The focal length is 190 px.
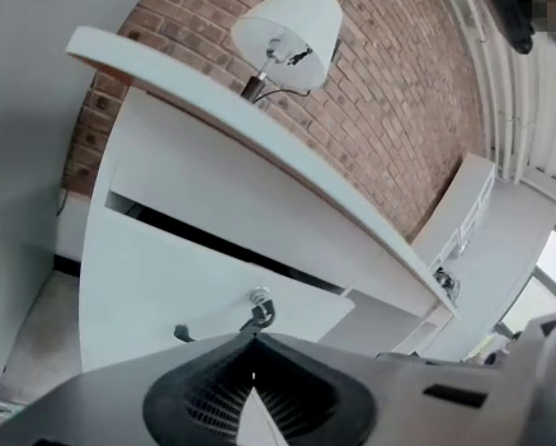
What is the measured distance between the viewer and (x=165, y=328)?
15.5 centimetres

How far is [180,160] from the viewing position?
0.420 ft

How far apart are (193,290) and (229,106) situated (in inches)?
5.65

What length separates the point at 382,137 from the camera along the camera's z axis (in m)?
0.924

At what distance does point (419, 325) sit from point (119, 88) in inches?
48.07

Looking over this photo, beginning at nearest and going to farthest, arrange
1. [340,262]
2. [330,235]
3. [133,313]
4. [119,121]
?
[119,121] < [133,313] < [330,235] < [340,262]

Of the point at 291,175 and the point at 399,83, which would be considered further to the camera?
the point at 399,83

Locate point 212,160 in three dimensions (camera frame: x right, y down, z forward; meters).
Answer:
(-0.048, -0.048, 0.136)

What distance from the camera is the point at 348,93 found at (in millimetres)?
738

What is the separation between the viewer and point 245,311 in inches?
6.95

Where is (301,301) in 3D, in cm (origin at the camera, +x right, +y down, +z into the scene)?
(2.7, 8.4, 19.6)

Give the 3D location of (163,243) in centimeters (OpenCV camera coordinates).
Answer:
(-8.7, 1.5, 12.8)

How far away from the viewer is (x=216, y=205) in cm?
15.3

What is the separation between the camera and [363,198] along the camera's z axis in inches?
4.79

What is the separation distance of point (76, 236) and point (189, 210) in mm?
756

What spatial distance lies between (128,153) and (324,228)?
18.8 cm

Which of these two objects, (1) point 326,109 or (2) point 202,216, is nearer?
(2) point 202,216

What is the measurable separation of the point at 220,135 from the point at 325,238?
14.5cm

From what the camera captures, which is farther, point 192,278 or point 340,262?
point 340,262

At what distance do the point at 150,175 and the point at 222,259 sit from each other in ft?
0.288

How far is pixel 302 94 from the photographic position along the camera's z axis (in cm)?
66.8

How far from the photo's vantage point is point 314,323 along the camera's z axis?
0.221m

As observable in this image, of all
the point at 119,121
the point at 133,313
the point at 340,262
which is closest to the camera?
the point at 119,121
